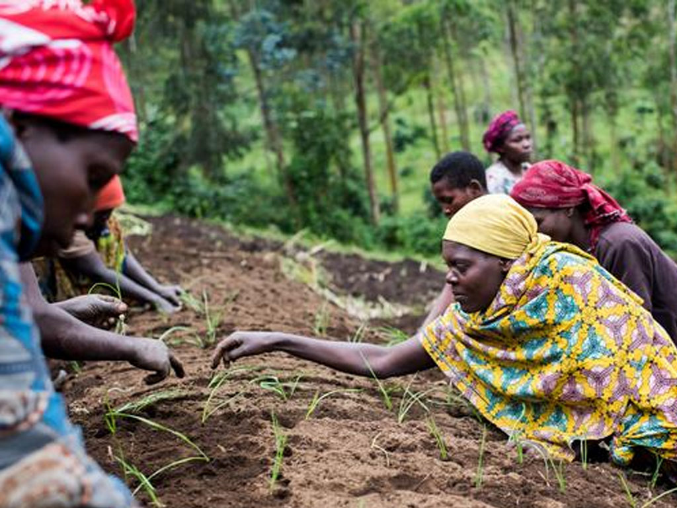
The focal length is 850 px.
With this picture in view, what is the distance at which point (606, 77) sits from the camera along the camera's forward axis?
737 inches

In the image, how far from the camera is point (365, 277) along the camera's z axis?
1148 cm

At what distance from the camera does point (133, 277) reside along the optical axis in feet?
19.0

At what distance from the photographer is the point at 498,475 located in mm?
3080

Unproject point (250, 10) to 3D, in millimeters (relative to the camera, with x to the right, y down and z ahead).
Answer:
(-1983, -5514, 19141)

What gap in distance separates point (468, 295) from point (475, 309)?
0.10 m

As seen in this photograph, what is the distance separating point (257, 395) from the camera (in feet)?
12.2

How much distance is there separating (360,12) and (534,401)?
14106mm

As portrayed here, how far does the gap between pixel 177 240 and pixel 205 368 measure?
278 inches

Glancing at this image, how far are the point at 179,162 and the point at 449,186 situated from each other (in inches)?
570

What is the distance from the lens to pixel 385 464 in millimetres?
3029

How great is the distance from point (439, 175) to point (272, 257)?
486 cm

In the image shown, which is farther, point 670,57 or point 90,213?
point 670,57

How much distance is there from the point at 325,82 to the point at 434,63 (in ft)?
9.88

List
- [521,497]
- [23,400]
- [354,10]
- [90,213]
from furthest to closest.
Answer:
[354,10], [521,497], [90,213], [23,400]

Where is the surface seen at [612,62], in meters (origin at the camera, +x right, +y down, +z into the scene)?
(6.03, -4.21, 18.59)

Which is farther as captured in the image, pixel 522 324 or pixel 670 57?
pixel 670 57

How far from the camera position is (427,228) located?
17.8 meters

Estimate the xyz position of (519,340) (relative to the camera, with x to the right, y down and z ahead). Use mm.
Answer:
(781, 372, 3650)

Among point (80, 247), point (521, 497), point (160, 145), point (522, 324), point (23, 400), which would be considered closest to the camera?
point (23, 400)

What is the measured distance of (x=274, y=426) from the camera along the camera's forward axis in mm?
3055

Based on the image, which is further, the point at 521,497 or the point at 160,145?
the point at 160,145

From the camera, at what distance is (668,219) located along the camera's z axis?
18297mm
